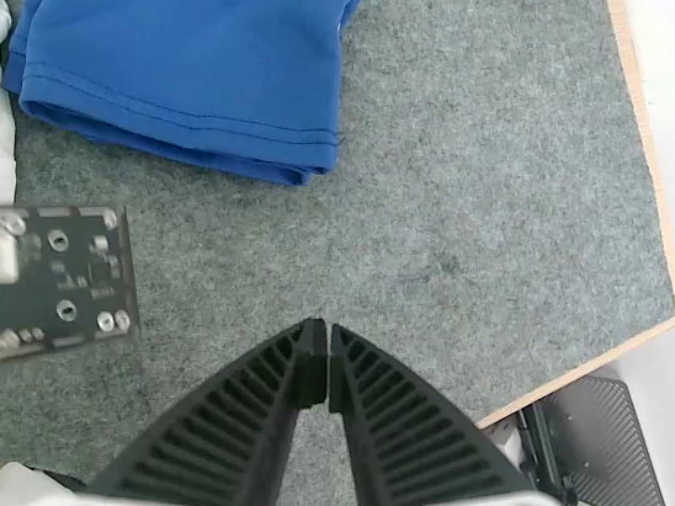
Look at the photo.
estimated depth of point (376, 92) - 32.4 cm
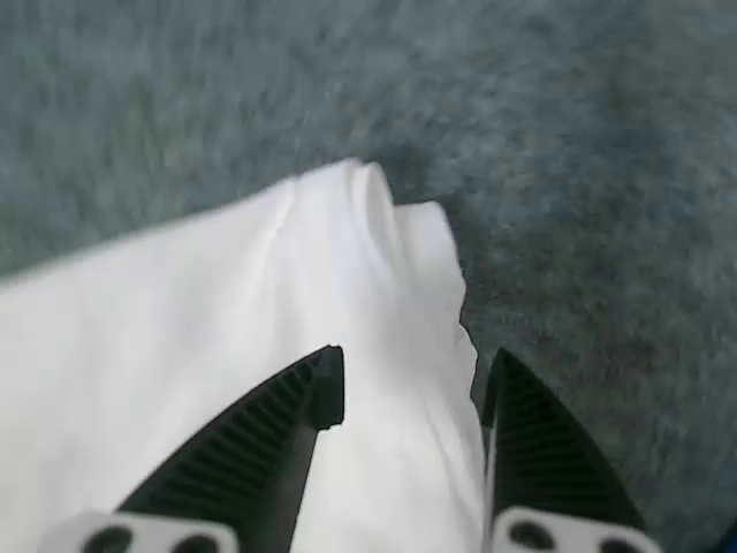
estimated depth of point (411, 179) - 19.6 cm
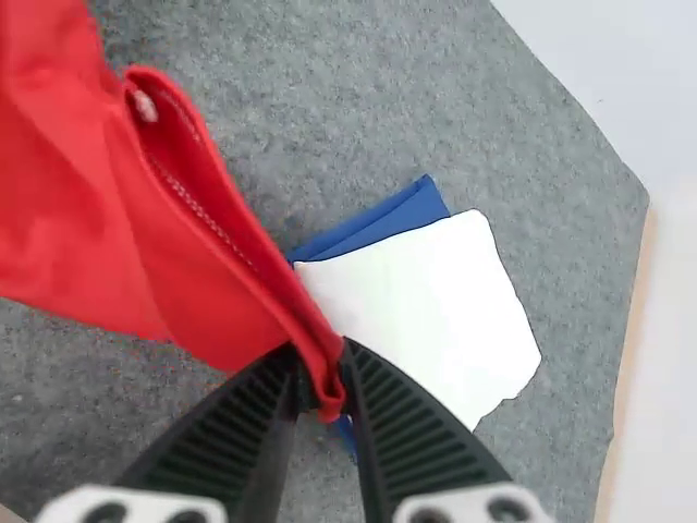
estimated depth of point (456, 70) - 36.2 cm
